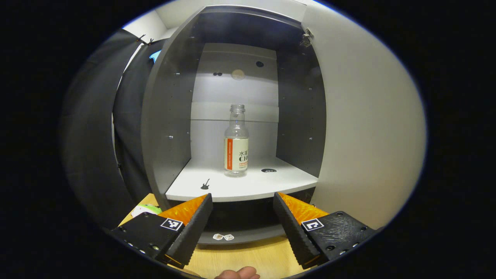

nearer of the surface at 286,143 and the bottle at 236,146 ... The bottle at 236,146.
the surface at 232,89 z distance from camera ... 42.5 cm.
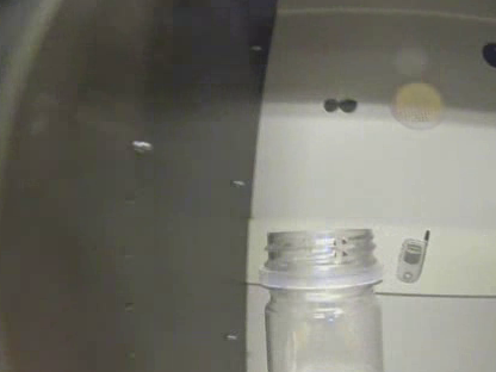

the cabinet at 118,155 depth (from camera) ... 19.2 cm.
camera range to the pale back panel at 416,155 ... 34.2 cm.
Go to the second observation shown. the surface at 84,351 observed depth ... 15.6 cm.
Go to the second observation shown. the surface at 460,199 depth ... 31.9 cm.
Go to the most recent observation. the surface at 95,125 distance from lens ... 17.4 cm.
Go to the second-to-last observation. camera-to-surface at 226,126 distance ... 43.8 cm.
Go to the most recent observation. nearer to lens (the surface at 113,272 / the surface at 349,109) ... The surface at 113,272.
